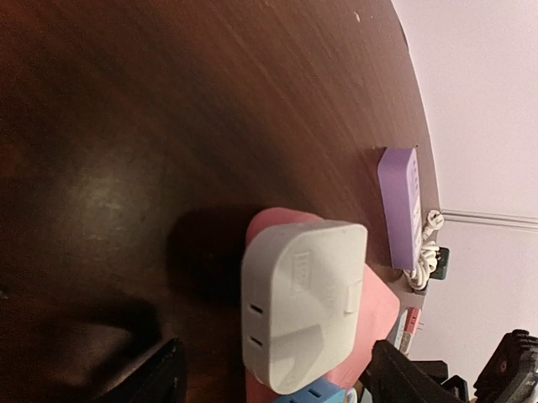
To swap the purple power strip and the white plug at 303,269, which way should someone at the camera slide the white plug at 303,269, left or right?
Right.
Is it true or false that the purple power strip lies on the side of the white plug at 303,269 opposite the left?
True.
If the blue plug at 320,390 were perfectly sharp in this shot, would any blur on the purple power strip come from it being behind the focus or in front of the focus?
Behind the focus.
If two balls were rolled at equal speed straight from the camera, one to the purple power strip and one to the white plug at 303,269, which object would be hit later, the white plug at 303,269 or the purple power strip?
The purple power strip.
